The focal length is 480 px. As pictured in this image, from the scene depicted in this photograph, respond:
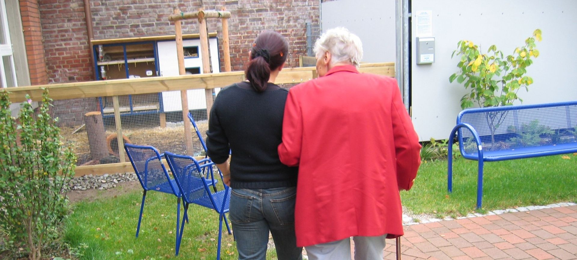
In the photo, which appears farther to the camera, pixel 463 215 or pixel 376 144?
pixel 463 215

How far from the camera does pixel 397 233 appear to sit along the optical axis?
7.20 ft

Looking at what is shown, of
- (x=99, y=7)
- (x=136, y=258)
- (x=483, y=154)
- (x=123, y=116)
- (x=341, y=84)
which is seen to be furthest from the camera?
(x=99, y=7)

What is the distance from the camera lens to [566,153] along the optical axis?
4.62 meters

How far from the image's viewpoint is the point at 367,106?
207 centimetres

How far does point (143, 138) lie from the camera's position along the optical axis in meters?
6.05

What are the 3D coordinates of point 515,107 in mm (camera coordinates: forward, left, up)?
(4902, -2317, 231)

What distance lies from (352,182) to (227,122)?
2.05 feet

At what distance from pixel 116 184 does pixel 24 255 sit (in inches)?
97.8

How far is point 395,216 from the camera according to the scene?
86.5 inches

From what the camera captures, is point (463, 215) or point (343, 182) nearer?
point (343, 182)

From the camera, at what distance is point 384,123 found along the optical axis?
2107 mm

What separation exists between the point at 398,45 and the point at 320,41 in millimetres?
4370

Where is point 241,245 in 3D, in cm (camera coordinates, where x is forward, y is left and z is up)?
(230, 23, -55)

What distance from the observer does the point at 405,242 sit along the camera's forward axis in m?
3.84

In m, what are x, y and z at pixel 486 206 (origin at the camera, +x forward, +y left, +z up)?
(4.48, -1.84, -0.71)

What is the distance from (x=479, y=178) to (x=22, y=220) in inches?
146

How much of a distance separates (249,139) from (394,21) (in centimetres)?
484

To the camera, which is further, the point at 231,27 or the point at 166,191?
the point at 231,27

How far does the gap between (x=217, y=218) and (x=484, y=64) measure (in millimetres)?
3939

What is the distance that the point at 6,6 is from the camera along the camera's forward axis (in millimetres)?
7926

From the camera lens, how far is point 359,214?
2.15 metres

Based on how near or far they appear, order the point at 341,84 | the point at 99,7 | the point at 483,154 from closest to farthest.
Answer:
the point at 341,84
the point at 483,154
the point at 99,7
